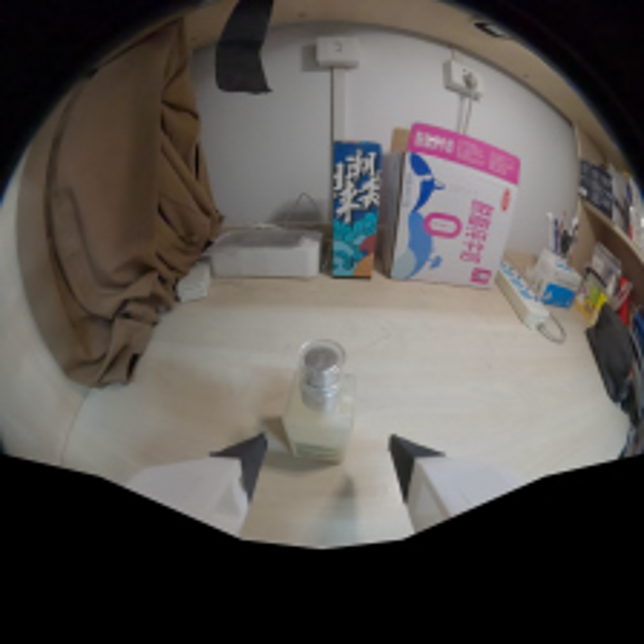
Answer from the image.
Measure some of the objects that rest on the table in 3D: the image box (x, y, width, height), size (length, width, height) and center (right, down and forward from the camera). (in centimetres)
clear glass bottle: [282, 339, 74, 124]; [4.6, 4.2, 11.4]; [0.0, 6.7, 17.3] cm

